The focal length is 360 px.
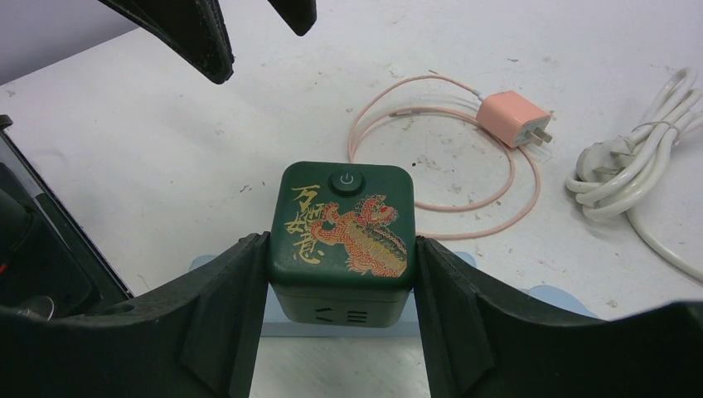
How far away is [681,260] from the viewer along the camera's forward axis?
224 millimetres

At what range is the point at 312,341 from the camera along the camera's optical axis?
0.703ft

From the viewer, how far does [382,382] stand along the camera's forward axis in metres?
0.197

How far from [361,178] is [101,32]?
0.540 m

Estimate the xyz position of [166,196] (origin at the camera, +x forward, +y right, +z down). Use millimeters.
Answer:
(296, -151, -2)

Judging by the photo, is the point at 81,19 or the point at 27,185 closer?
the point at 27,185

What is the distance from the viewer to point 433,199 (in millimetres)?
278

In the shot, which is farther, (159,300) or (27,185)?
(27,185)

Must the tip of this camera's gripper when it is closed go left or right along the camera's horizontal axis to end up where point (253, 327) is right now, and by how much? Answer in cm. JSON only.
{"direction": "left", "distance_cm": 2.9}

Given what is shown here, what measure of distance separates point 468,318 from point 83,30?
607 mm

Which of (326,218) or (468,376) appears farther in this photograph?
(326,218)

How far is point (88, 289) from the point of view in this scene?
0.778 feet

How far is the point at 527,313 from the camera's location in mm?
70

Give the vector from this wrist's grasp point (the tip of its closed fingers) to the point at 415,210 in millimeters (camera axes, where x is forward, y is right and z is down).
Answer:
(122, 53, -9)

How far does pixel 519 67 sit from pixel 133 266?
410 millimetres

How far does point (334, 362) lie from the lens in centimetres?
20.6

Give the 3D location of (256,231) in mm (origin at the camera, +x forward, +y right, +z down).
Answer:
(268, -69, 25)

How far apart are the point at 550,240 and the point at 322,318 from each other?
0.180 meters

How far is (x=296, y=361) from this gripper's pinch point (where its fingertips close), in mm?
99

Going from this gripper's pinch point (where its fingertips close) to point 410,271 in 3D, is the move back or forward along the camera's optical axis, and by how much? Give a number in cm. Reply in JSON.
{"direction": "back", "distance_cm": 2.1}

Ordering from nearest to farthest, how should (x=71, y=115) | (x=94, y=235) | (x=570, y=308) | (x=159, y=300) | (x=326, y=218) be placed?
(x=159, y=300) → (x=326, y=218) → (x=570, y=308) → (x=94, y=235) → (x=71, y=115)

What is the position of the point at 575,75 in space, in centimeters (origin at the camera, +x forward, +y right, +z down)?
(37.1, 23.6, -12.8)

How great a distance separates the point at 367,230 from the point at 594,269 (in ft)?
0.606

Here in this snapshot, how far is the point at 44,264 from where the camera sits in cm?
25.2

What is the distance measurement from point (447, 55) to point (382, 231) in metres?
0.341

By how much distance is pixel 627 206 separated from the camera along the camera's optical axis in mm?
228

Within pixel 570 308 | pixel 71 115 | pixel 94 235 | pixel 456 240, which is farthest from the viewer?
pixel 71 115
